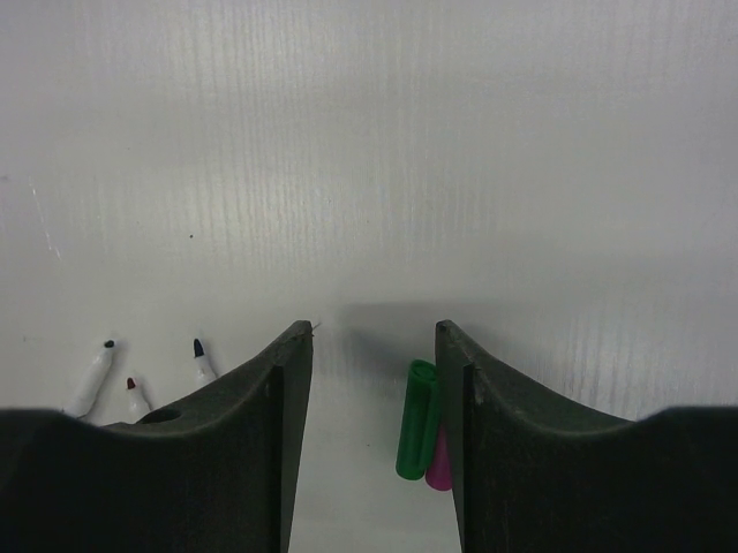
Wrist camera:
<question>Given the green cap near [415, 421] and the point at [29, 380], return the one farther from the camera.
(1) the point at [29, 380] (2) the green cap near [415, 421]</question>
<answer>(1) the point at [29, 380]</answer>
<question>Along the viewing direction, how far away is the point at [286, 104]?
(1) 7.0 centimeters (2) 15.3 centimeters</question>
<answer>(2) 15.3 centimeters</answer>
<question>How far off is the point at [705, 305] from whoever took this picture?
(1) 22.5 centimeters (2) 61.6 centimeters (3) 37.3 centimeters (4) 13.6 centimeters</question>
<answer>(4) 13.6 centimeters</answer>
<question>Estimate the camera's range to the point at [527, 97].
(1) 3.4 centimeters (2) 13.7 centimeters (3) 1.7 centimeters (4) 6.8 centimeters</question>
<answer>(2) 13.7 centimeters</answer>
